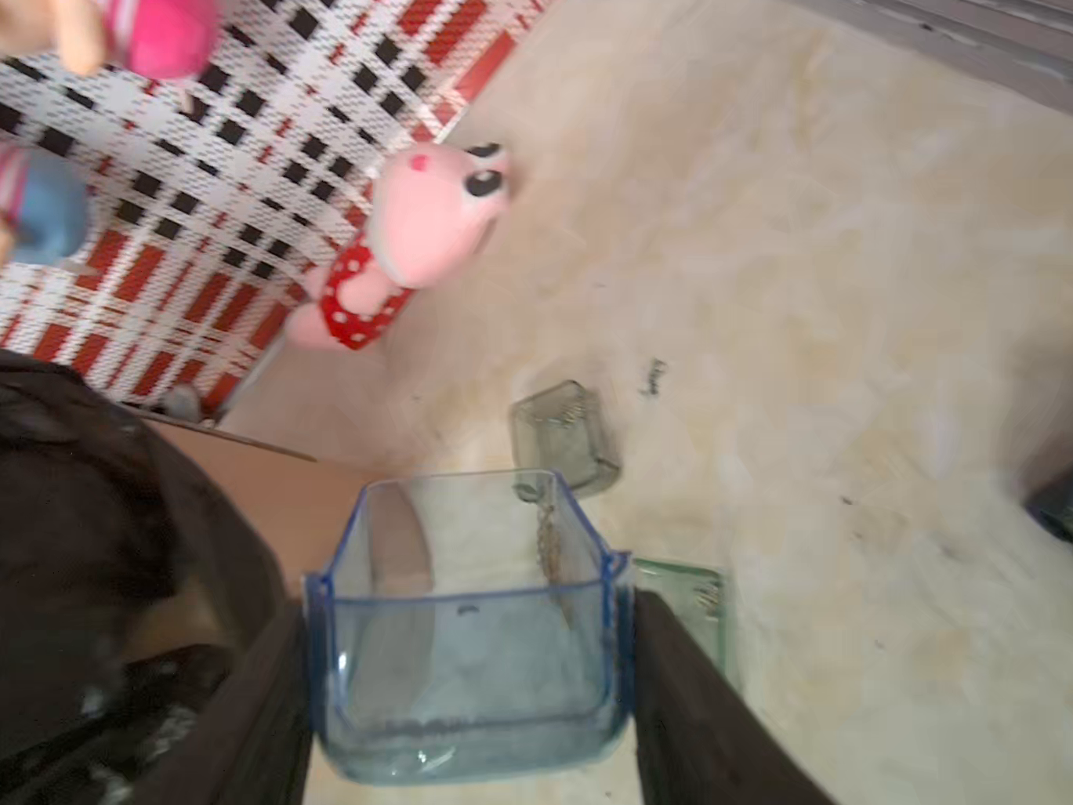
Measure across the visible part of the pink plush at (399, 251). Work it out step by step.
Actual size ≈ 18.2 cm
Endpoints: (331, 348), (473, 147)
Apparent size = √((473 - 331)² + (348 - 147)²) = 246 px
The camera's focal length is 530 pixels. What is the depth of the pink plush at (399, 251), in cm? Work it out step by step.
Distance from the camera = focal length · actual size / apparent size = 530 · 18.2 / 246 = 39.2 cm
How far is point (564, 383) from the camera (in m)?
0.313
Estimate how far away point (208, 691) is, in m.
0.210
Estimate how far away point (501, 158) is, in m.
0.408
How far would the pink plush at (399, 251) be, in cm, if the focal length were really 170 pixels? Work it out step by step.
Distance from the camera = focal length · actual size / apparent size = 170 · 18.2 / 246 = 12.6 cm
